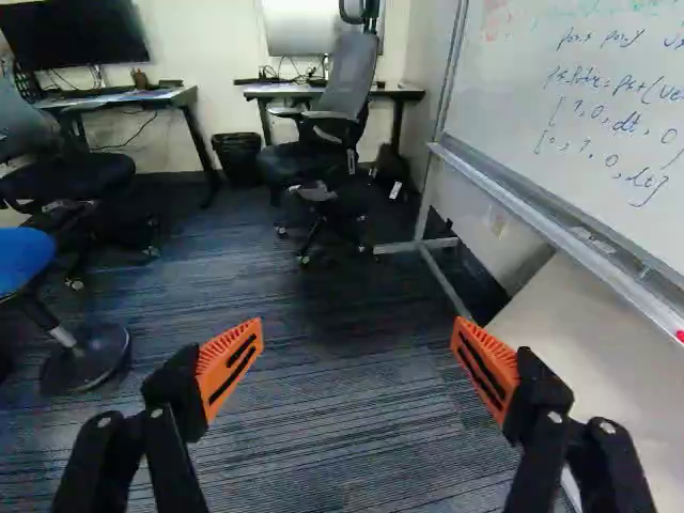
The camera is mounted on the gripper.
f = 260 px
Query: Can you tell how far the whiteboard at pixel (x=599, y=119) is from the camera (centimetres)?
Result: 51 cm
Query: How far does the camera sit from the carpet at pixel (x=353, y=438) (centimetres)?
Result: 86 cm
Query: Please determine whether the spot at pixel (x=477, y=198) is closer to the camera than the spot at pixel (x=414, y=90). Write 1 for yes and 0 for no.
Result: 1
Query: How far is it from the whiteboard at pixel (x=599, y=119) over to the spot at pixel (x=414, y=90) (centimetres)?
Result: 157 cm
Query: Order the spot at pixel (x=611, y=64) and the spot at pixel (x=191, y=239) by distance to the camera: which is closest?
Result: The spot at pixel (x=611, y=64)
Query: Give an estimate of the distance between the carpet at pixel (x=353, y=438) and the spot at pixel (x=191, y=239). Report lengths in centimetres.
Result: 153 cm
